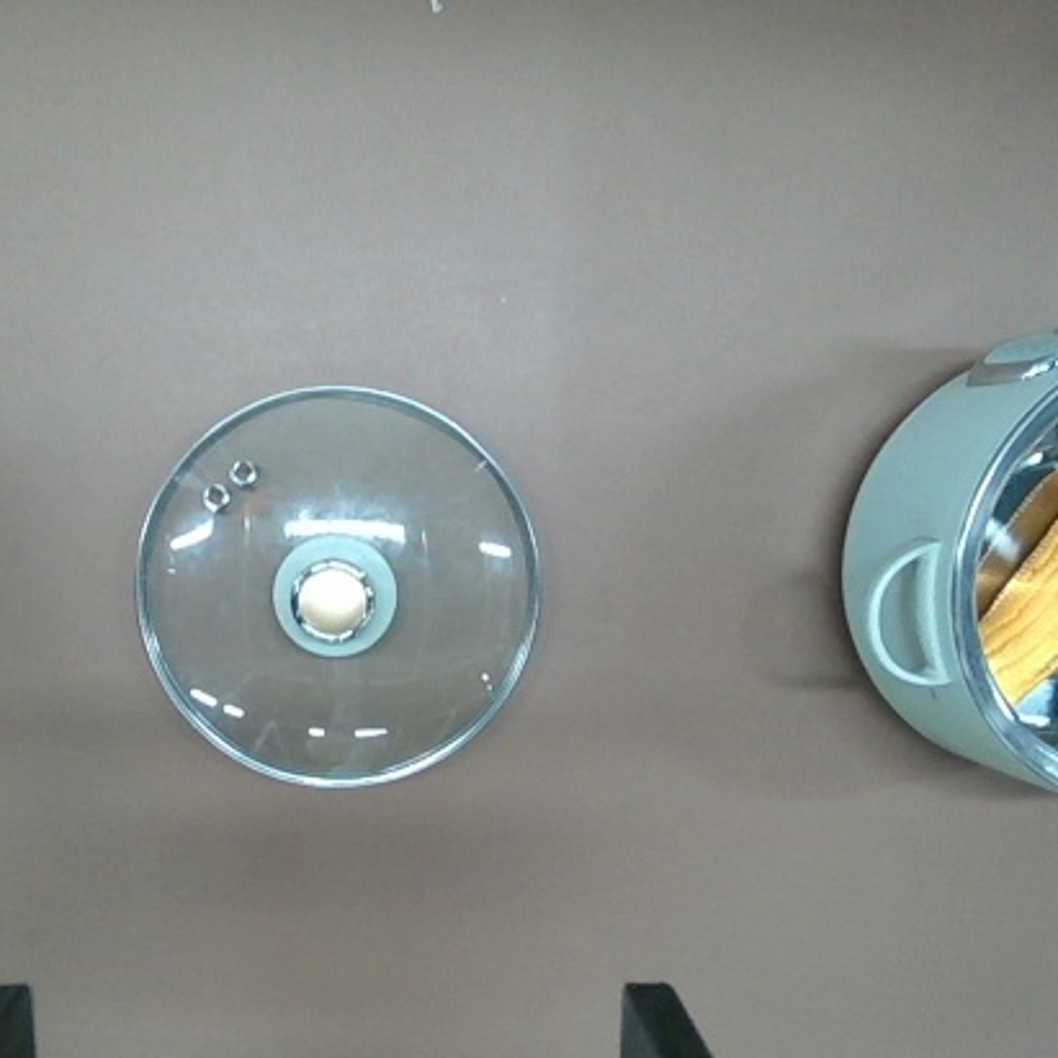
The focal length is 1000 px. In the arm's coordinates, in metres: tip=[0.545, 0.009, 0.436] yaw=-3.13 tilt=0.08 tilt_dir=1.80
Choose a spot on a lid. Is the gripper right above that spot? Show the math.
Lid: pixel (338, 590)
Going straight down, the gripper lands at: (362, 617)
Gap right in the picture: about -0.014 m
Gap up in the picture: about 0.016 m
Picture right, in the arm's axes = (cos(yaw), sin(yaw)) = (cos(-3.13), sin(-3.13)) = (-1.000, -0.012)
Picture up, in the arm's axes = (-sin(yaw), cos(yaw)) = (0.012, -1.000)
Move = gap right * picture right + gap up * picture up = -0.014 * (-1.000, -0.012) + 0.016 * (0.012, -1.000) = (0.014, -0.016) m
Target = tip + move = (0.545, 0.009) + (0.014, -0.016) = (0.559, -0.007) m
Length of the move = sqrt(0.014^2 + (-0.016)^2) = 0.021 m
Lined up (within 0.02 m)? 0.021 >= 0.02, so no
